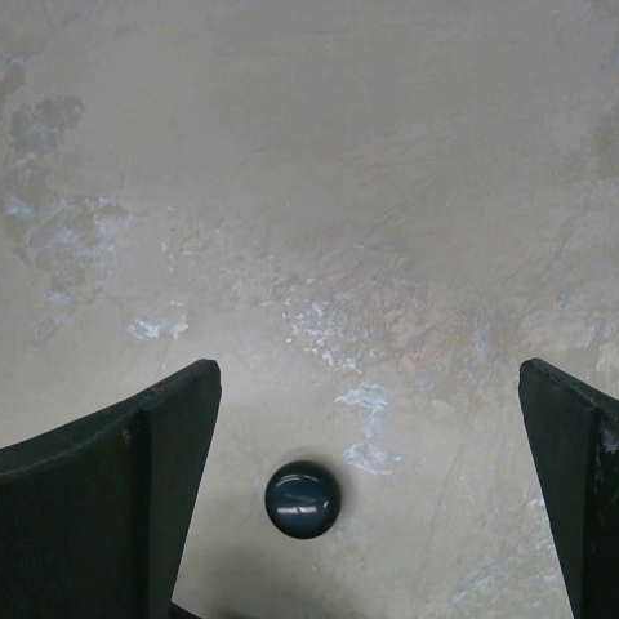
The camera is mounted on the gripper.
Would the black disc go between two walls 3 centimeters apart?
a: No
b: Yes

a: No

